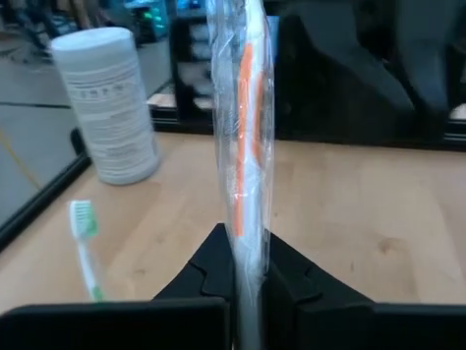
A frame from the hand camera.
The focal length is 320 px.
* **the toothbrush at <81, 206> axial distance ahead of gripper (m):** 0.113
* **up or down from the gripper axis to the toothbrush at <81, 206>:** down
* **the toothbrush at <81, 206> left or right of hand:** left
